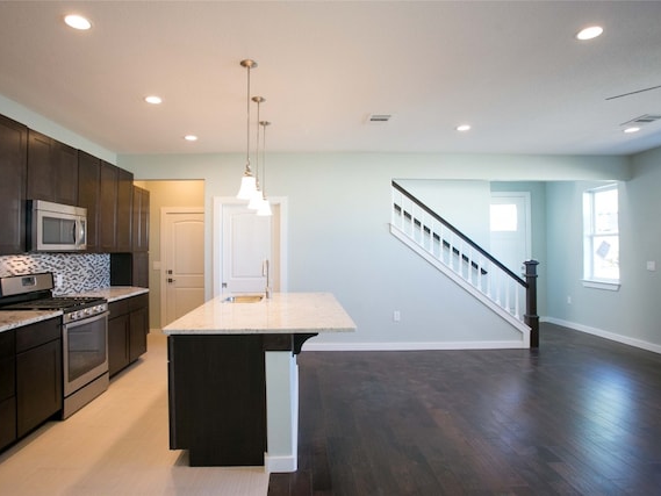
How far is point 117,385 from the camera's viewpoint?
3740mm

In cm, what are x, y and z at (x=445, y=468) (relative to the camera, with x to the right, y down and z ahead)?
(69, 132, 239)

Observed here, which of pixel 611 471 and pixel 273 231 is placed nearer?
pixel 611 471

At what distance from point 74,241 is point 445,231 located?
194 inches

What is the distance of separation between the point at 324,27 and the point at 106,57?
1.45 meters

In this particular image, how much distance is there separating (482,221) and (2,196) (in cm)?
610

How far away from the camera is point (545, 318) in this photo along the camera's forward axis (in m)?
7.15

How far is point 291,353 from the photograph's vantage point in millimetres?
2393

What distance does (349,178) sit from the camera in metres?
5.13

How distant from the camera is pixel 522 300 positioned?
6.15 metres

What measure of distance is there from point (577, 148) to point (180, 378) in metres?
5.20

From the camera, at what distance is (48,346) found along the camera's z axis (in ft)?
9.07

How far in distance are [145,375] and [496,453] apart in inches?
131

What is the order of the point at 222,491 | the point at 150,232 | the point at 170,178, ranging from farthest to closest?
the point at 150,232 → the point at 170,178 → the point at 222,491

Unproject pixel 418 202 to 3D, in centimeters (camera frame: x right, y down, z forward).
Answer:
(118, -61, 536)

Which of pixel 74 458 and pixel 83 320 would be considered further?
pixel 83 320

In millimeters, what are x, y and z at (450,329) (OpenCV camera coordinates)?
(1559, 1063, 5235)

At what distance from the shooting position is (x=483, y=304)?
5.26 m

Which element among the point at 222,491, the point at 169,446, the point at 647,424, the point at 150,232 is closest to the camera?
the point at 222,491

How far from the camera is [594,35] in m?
2.38

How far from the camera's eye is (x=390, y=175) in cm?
516

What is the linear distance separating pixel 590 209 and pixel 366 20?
225 inches

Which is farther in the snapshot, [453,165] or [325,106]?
[453,165]
